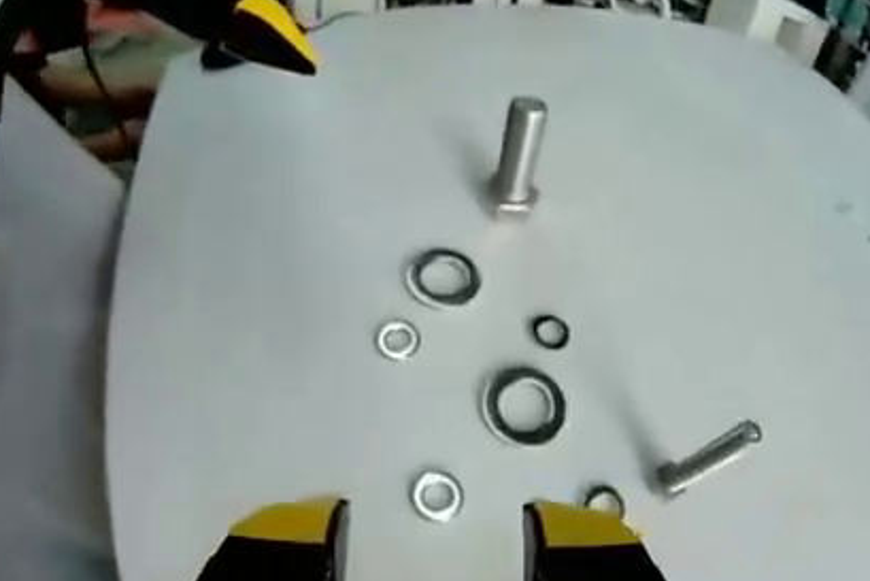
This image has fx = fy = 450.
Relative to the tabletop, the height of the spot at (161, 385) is 0 mm.
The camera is 165 mm above the tabletop.
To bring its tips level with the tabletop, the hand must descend 27 mm.
